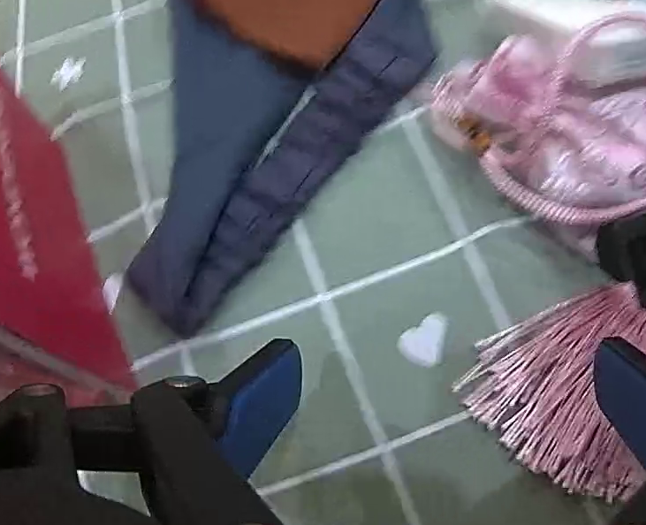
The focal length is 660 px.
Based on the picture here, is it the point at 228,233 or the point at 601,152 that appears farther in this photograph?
the point at 228,233

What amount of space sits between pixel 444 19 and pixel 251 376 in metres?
0.167

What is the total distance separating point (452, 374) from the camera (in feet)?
0.622

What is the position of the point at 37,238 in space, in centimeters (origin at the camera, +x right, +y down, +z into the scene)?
(-8.0, -0.5, 17.3)

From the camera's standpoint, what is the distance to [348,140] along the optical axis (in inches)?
8.47

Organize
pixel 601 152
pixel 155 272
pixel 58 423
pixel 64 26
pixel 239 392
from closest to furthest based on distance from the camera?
1. pixel 58 423
2. pixel 239 392
3. pixel 601 152
4. pixel 155 272
5. pixel 64 26

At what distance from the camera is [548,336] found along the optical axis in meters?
0.186

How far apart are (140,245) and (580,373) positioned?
0.146 metres

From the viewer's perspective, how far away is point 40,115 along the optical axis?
0.804 feet

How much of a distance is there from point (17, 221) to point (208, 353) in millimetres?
71

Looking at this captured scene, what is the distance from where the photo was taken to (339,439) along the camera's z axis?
188 millimetres

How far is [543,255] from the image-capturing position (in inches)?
7.79

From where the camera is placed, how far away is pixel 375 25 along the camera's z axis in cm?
21.9

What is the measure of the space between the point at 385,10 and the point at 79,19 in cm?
13.8

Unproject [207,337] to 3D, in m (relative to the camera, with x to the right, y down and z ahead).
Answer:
(-0.037, 0.023, 0.204)

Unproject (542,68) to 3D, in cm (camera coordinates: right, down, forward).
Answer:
(6.2, -5.6, 17.6)

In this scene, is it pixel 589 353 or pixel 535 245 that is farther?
pixel 535 245

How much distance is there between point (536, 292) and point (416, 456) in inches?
2.42

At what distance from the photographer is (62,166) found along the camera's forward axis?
8.86 inches

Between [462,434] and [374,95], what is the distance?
0.112 metres

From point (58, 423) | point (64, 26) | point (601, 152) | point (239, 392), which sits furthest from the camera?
point (64, 26)

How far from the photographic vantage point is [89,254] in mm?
218
